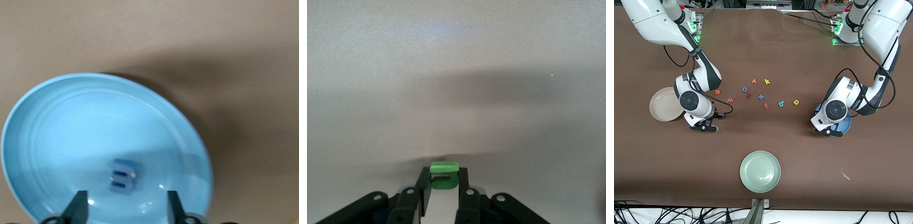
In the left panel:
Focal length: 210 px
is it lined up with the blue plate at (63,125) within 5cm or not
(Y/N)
N.
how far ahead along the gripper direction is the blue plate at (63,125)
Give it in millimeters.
Estimated 39mm.
